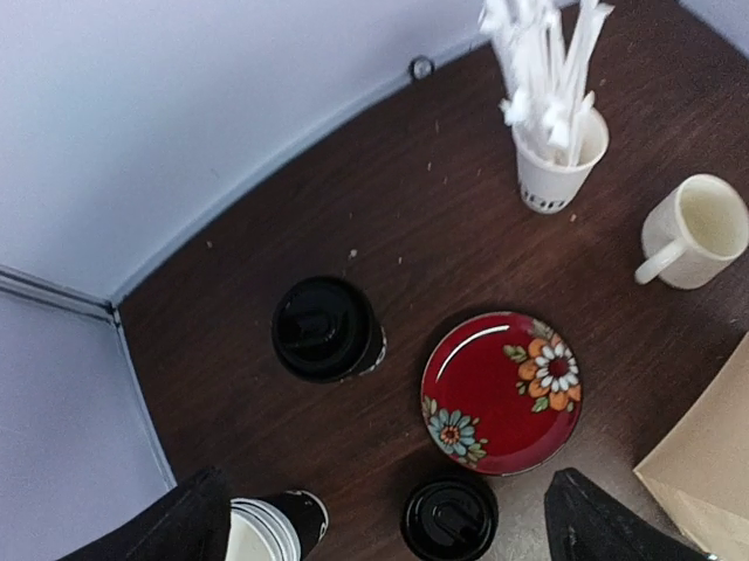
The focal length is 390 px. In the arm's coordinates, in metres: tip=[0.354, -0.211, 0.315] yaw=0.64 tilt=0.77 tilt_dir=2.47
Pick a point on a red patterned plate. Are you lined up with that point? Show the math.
Red patterned plate: pixel (500, 385)
Where the gripper would land if lowered vertically: (459, 438)
Error right in the image ≈ 0.041 m
Error up in the image ≈ 0.050 m
Image right, in the arm's axes = (cos(yaw), sin(yaw)) = (cos(0.64), sin(0.64)) = (0.802, 0.597)
Image up, in the arm's axes = (-sin(yaw), cos(yaw)) = (-0.597, 0.802)
Move = error right × image right + error up × image up = 0.041 × (0.802, 0.597) + 0.050 × (-0.597, 0.802) = (0.003, 0.065) m
New position = tip + move = (0.354, -0.211) + (0.003, 0.065) = (0.357, -0.146) m
Distance to move = √(0.003² + 0.065²) = 0.065 m
Lined up (within 0.02 m)? 0.065 ≥ 0.02, so no
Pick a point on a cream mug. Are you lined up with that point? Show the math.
Cream mug: pixel (700, 227)
Where the gripper would land if lowered vertically: (459, 438)
Error right in the image ≈ 0.292 m
Error up in the image ≈ 0.200 m
Image right, in the arm's axes = (cos(yaw), sin(yaw)) = (cos(0.64), sin(0.64)) = (0.802, 0.597)
Image up, in the arm's axes = (-sin(yaw), cos(yaw)) = (-0.597, 0.802)
Move = error right × image right + error up × image up = 0.292 × (0.802, 0.597) + 0.200 × (-0.597, 0.802) = (0.115, 0.335) m
New position = tip + move = (0.354, -0.211) + (0.115, 0.335) = (0.469, 0.124) m
Distance to move = √(0.115² + 0.335²) = 0.354 m
Lined up (within 0.02 m)? 0.354 ≥ 0.02, so no
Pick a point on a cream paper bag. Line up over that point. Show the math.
Cream paper bag: pixel (695, 472)
Where the gripper would land if lowered vertically: (459, 438)
Error right in the image ≈ 0.202 m
Error up in the image ≈ -0.043 m
Image right, in the arm's axes = (cos(yaw), sin(yaw)) = (cos(0.64), sin(0.64)) = (0.802, 0.597)
Image up, in the arm's axes = (-sin(yaw), cos(yaw)) = (-0.597, 0.802)
Move = error right × image right + error up × image up = 0.202 × (0.802, 0.597) + (-0.043) × (-0.597, 0.802) = (0.188, 0.086) m
New position = tip + move = (0.354, -0.211) + (0.188, 0.086) = (0.542, -0.125) m
Distance to move = √(0.188² + 0.086²) = 0.207 m
Lined up before the move (within 0.02 m)? 0.207 ≥ 0.02, so no
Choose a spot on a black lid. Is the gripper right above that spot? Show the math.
Black lid: pixel (451, 514)
Where the gripper would land if lowered vertically: (459, 438)
Error right in the image ≈ -0.006 m
Error up in the image ≈ -0.073 m
Image right, in the arm's axes = (cos(yaw), sin(yaw)) = (cos(0.64), sin(0.64)) = (0.802, 0.597)
Image up, in the arm's axes = (-sin(yaw), cos(yaw)) = (-0.597, 0.802)
Move = error right × image right + error up × image up = -0.006 × (0.802, 0.597) + (-0.073) × (-0.597, 0.802) = (0.039, -0.062) m
New position = tip + move = (0.354, -0.211) + (0.039, -0.062) = (0.393, -0.273) m
Distance to move = √(0.039² + (-0.062)²) = 0.073 m
Lined up (within 0.02 m)? 0.073 ≥ 0.02, so no
